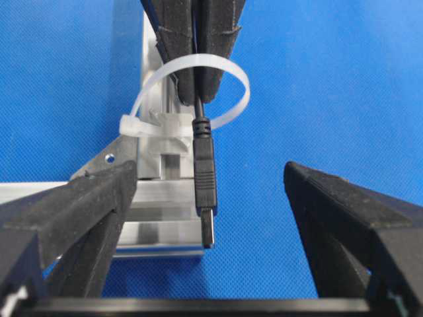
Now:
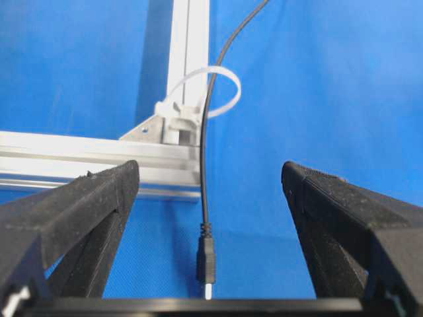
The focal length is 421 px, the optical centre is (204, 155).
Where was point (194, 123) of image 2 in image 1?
[184, 143]
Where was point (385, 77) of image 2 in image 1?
out of view
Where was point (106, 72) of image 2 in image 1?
[60, 69]
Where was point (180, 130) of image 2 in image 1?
[163, 155]
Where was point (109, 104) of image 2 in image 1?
[65, 116]
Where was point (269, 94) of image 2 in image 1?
[297, 76]
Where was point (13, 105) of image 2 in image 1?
out of view
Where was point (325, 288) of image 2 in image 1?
on the gripper
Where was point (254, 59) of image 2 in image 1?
[271, 25]
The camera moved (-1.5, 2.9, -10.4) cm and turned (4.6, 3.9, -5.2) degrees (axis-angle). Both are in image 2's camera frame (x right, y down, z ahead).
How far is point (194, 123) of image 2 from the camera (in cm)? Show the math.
Same point in image 1: (184, 143)
Lens distortion: small
With the camera's turn undone = (184, 143) rotated by (-4.6, -3.9, 5.2) degrees = (155, 174)
Shift in y = 174 - 123 = 51 px
Pixels from centre = 174 - 155 = 19 px
Depth = (focal length · move down - pixels from centre · move ahead) / shift = (421 · 2.9 - 19 · (-10.4)) / 51 = (1220.9 - (-197.6)) / 51 = 1418.5 / 51 = 27.8 cm
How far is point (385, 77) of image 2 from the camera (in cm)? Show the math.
Same point in image 1: out of view, so can't triangulate
Depth ≈ 37.7 cm
